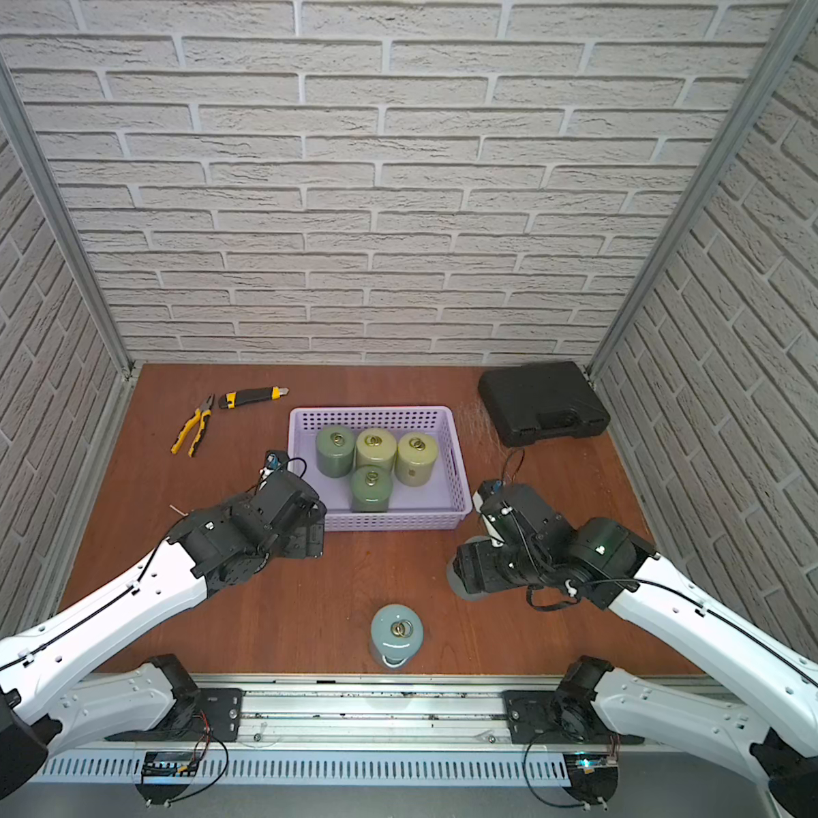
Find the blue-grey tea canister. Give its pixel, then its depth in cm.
(398, 631), 74.7 cm
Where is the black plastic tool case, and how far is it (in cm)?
(525, 404), 108.1 cm
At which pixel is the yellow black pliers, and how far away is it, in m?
(202, 415), 1.109 m
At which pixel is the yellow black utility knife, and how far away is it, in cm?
(231, 400), 113.6 cm
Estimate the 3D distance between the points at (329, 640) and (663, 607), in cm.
52.6
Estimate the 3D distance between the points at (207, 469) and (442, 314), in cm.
63.8
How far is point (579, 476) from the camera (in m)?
1.039
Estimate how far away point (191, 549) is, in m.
0.509
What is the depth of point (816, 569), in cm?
69.0
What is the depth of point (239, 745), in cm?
73.7
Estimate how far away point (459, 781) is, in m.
0.710
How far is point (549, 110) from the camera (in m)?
0.819
